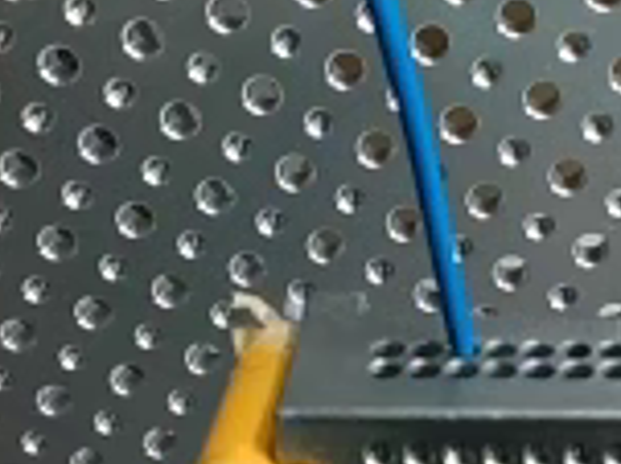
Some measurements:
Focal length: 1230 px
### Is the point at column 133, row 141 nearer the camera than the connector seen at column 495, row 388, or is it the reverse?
The connector seen at column 495, row 388.

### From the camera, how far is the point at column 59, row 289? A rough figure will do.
0.31 m.

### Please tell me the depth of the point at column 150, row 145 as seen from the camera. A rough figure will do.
0.29 m.

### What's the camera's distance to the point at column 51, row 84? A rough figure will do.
0.29 m.

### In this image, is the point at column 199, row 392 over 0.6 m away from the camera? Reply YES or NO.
NO.

